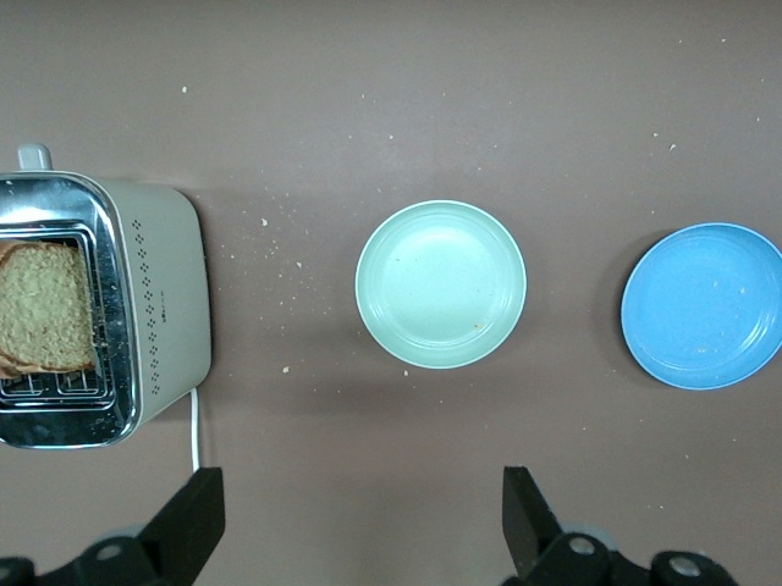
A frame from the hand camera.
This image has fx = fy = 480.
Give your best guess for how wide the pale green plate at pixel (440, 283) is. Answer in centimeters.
Approximately 19.8 centimeters.
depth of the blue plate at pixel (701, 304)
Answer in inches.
Approximately 22.1 inches.
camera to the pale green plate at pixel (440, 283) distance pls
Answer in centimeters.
Maybe 56.9 centimeters.
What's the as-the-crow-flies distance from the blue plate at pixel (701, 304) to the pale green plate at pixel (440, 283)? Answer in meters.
About 0.314 meters.
